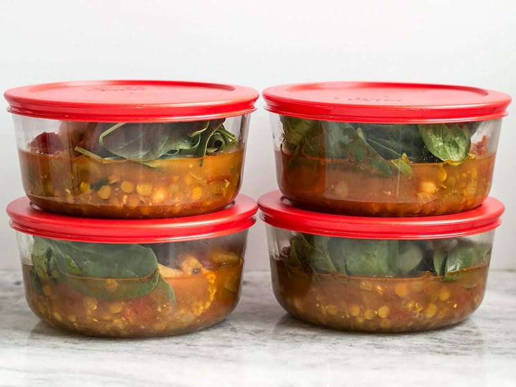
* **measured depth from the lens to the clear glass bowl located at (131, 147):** 82.8 cm.
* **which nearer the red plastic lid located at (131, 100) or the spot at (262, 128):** The red plastic lid located at (131, 100).
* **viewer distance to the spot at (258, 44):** 101.6 cm.
